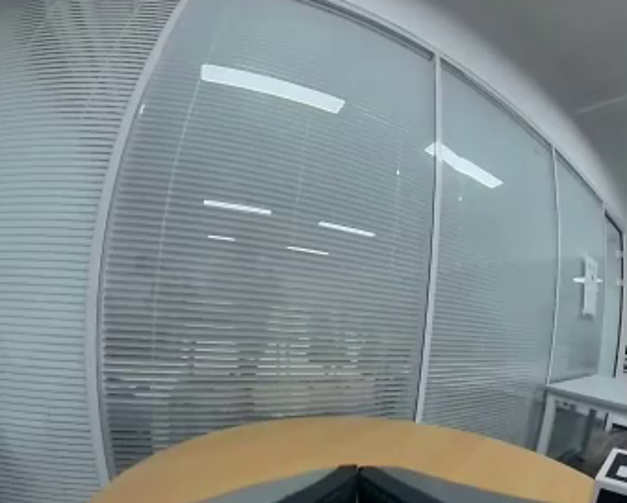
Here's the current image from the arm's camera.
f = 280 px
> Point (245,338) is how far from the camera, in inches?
31.4 inches.
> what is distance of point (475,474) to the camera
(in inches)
15.3 inches.
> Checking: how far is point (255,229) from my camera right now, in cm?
86.6 centimetres.
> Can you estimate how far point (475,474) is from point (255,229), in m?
0.864 metres.
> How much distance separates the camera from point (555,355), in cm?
131.2 centimetres.
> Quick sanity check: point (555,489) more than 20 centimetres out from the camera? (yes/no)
Yes.
